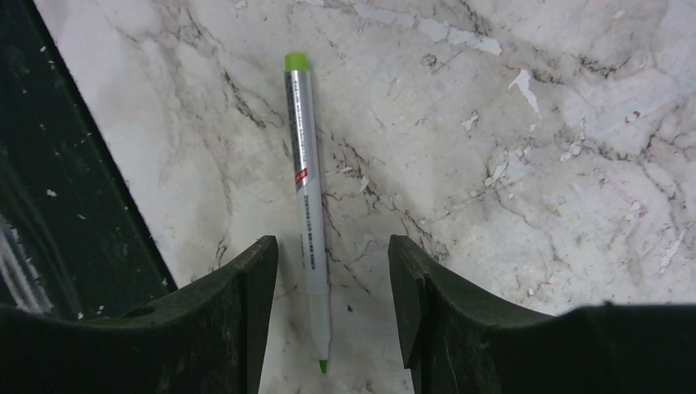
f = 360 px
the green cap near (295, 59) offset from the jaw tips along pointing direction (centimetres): 5.5
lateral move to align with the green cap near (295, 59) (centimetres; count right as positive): -1.5
